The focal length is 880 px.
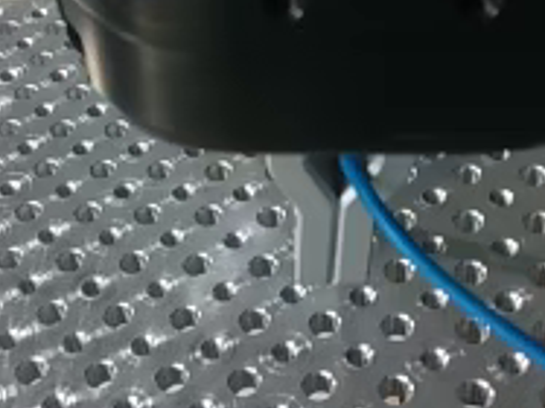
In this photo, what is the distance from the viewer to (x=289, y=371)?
9.31 inches

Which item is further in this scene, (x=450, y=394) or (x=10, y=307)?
(x=10, y=307)

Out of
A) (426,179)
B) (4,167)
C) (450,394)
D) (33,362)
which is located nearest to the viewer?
(450,394)

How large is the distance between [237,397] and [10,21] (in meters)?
0.207

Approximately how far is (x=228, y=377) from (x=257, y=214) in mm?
60

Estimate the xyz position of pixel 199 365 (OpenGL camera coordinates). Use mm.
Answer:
(-20, -44, -241)

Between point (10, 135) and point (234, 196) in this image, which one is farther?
point (10, 135)

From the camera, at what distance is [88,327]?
254 millimetres

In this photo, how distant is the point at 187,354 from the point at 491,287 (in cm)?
8.7

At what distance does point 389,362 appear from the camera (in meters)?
0.235

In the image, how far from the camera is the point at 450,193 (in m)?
0.275

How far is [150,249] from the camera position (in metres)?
0.272

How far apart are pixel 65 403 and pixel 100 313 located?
0.030 metres

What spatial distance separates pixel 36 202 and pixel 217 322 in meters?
0.082

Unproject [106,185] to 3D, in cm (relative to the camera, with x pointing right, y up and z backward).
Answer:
(-5.5, 0.6, -29.3)

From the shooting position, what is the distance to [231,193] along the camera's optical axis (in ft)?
0.934

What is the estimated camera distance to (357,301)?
25.4cm

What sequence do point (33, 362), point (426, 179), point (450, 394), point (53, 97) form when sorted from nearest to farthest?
1. point (450, 394)
2. point (33, 362)
3. point (426, 179)
4. point (53, 97)

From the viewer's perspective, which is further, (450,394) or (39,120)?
(39,120)

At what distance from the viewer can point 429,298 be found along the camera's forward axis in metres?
0.251

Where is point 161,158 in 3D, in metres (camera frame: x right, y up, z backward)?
(-0.037, 0.015, -0.299)

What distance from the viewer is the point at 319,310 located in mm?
249
